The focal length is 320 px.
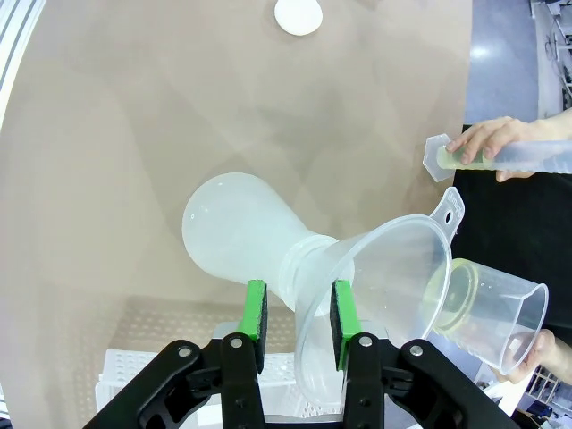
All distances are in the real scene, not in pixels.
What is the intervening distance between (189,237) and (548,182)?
50.7 cm

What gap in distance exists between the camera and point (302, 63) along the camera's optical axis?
1.088 ft

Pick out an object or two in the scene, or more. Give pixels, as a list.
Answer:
- clear funnel (384,273)
- frosted conical flask (239,229)
- pale yellow-green solutions (449,300)
- clear beaker (486,309)

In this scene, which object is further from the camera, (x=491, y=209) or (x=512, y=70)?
(x=512, y=70)

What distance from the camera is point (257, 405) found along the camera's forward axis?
0.247 feet

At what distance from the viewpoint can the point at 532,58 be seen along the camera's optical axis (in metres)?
2.402

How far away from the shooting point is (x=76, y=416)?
0.270 metres

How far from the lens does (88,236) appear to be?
26.3cm

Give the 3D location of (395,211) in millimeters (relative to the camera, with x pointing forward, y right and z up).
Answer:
(434, 150, 12)

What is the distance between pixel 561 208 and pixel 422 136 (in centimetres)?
25.0

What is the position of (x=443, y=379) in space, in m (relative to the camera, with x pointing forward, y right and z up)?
(0.081, 0.047, -0.048)

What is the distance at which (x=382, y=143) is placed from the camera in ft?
1.316

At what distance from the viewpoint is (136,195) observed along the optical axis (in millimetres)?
279

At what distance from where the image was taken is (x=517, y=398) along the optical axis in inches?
43.93

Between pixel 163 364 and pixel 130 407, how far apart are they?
0.064ft

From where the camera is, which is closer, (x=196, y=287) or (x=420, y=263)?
(x=420, y=263)

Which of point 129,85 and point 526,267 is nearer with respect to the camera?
point 129,85

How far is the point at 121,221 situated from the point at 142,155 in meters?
0.064
